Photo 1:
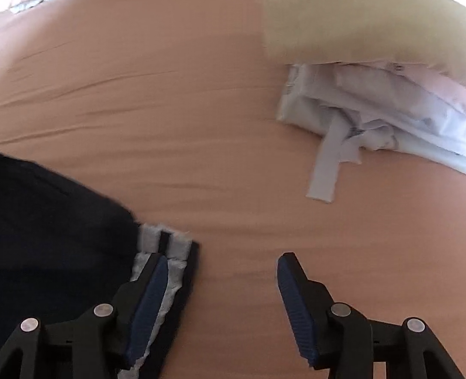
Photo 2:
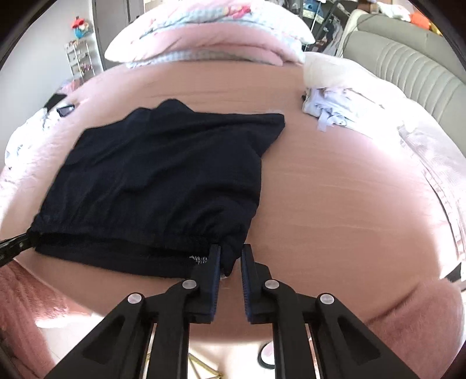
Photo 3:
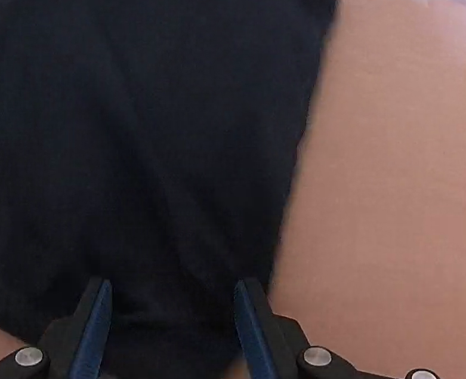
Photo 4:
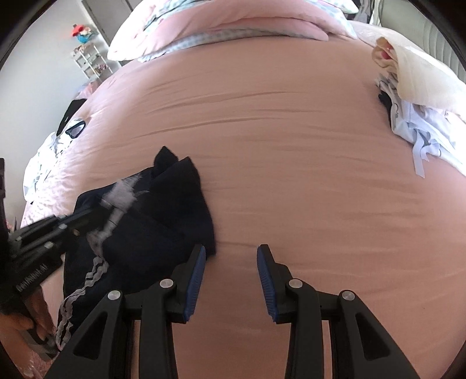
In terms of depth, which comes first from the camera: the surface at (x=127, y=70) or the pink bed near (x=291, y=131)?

the pink bed near (x=291, y=131)

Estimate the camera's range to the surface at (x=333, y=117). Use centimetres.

18.2 centimeters

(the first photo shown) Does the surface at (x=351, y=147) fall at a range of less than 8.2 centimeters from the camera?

no

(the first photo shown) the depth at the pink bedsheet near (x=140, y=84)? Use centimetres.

22.6 centimeters

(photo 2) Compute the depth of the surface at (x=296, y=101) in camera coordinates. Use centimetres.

28.2 centimeters

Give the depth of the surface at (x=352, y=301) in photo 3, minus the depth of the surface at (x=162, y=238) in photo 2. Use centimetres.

-3.3 centimeters

